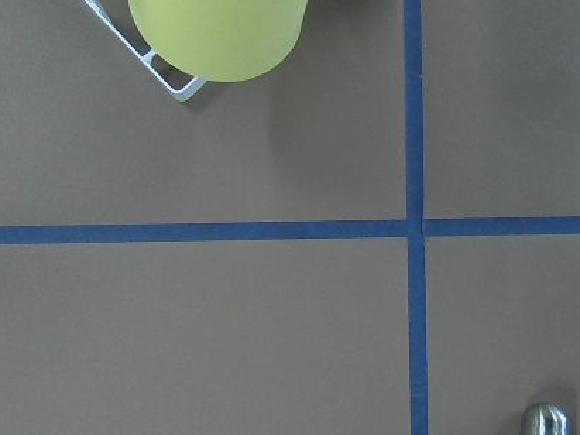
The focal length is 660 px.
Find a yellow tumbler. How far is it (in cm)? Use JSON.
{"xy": [225, 27], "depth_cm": 24.7}
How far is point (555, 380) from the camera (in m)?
0.364
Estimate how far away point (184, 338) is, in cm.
36.2
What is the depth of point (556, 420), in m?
0.354
